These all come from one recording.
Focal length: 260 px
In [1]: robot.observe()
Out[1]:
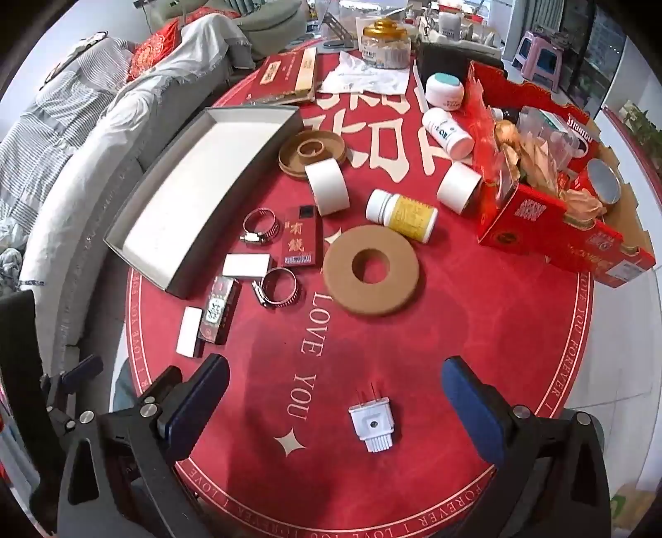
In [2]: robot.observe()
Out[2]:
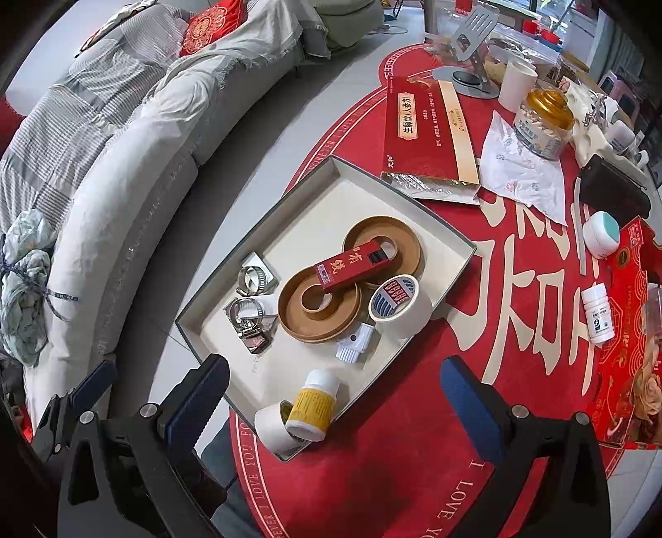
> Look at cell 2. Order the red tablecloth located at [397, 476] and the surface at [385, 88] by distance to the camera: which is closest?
I'd say the red tablecloth located at [397, 476].
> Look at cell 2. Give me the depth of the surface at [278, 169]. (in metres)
That's 0.910 metres.
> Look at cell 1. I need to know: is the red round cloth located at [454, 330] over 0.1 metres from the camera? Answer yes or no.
yes
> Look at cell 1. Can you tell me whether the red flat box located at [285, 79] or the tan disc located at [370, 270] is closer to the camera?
The tan disc.
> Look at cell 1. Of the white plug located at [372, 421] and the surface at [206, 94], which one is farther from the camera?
The surface at [206, 94] sits farther back.
